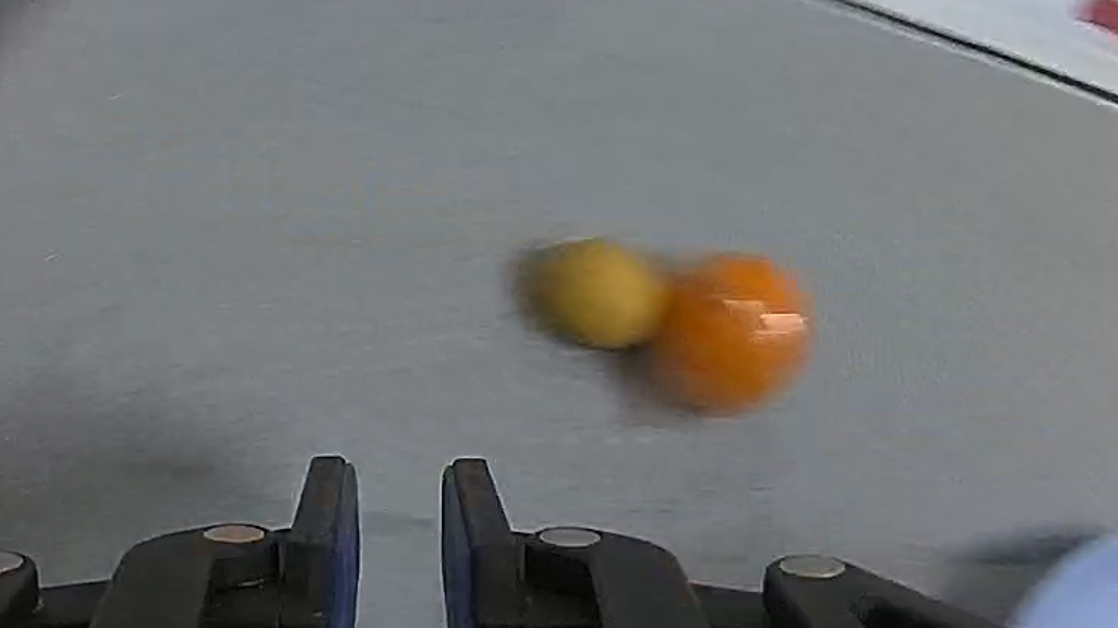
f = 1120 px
In reality, the small yellow fruit at x=589, y=290 is 0.03 meters wide.
